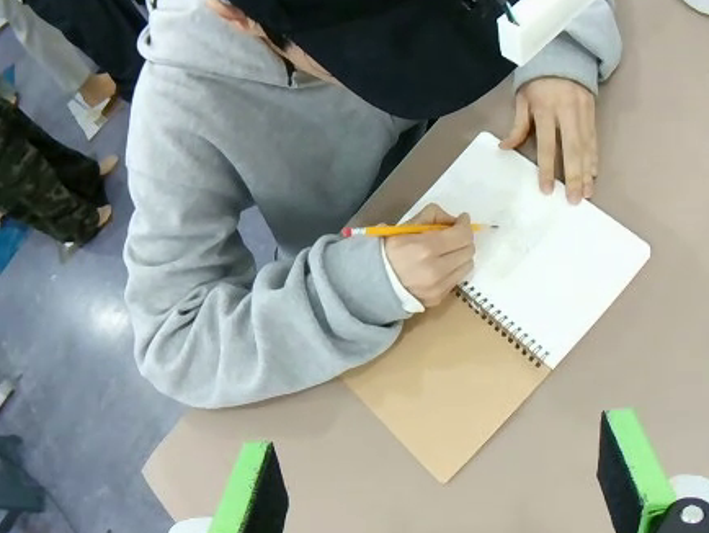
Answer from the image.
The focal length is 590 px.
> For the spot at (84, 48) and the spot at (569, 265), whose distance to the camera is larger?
the spot at (84, 48)
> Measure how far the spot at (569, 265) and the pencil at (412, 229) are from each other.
15.2cm
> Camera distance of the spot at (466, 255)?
49.8cm
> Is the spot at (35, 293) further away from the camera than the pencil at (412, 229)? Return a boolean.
true
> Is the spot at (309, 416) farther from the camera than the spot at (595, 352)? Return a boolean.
true
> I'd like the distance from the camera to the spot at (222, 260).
58.6cm
